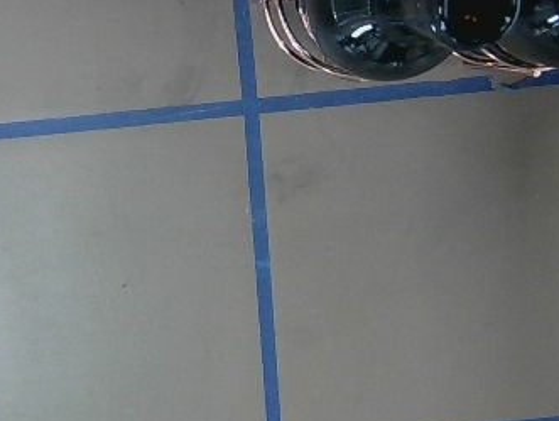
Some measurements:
<question>How far is pixel [151, 105] from where the picture was taken, in cm? Leave out the unit.</question>
<answer>49.0</answer>
<question>Give me the range from the camera to pixel [98, 127]. Report lengths in cm. Leave out the unit.</question>
<answer>48.9</answer>
<question>What is the distance between the camera and pixel [429, 404], in cm? Leave out the unit.</question>
<answer>55.1</answer>
<question>distance from camera to pixel [240, 276], in cm? Leave out the unit.</question>
<answer>51.8</answer>
<question>How far does pixel [521, 183] lie from the point of view of this shot, in cm? Leave out the unit.</question>
<answer>52.6</answer>
<question>Need depth of pixel [228, 103] from the camera. Report lengths in cm. Leave out the unit.</question>
<answer>49.5</answer>
<question>Distance of pixel [154, 317] from the lens, in cm? Leave out the unit.</question>
<answer>51.8</answer>
